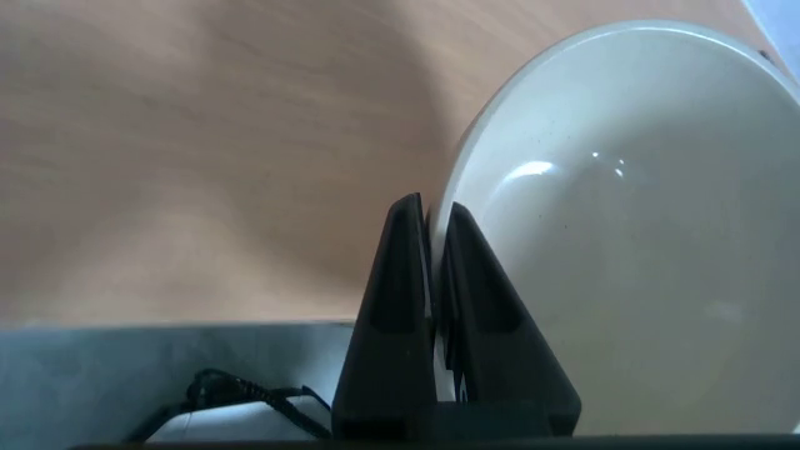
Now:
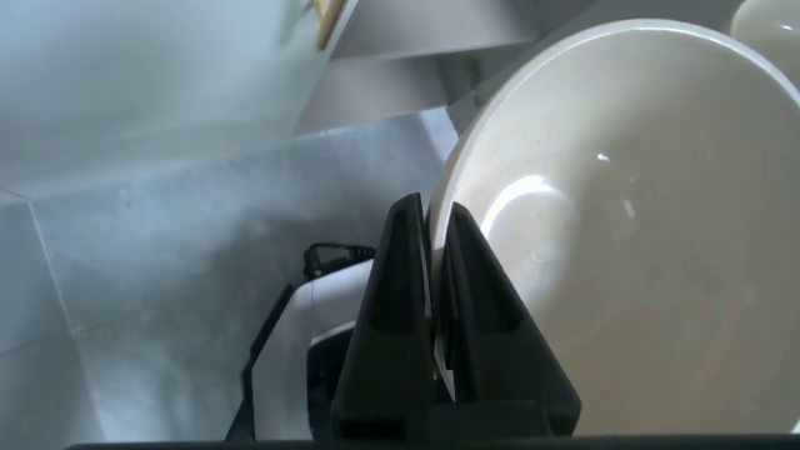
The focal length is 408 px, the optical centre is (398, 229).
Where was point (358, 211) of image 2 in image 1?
[260, 354]
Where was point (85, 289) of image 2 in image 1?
out of view
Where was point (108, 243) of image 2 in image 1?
out of view
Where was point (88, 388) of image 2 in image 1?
out of view
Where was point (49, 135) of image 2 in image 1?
out of view
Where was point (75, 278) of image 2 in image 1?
out of view
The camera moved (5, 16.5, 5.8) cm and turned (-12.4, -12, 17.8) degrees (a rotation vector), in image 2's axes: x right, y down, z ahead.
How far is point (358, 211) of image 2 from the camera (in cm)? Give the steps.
Match in image 1: (260, 354)
Lens distortion: small
With the camera's turn undone = (260, 354) rotated by (12.4, 12, -17.8) degrees = (381, 280)
Shift in y = 280 - 211 = 69 px
Pixels from centre = 280 - 229 = 51 px
Depth = (focal length * move down - pixels from centre * move ahead) / shift = (408 * 16.5 - 51 * 5.8) / 69 = (6732 - 295.8) / 69 = 6436.2 / 69 = 93.3 cm
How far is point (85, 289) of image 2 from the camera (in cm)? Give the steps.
Match in image 1: out of view, so can't triangulate
Depth by eye: about 71.6 cm
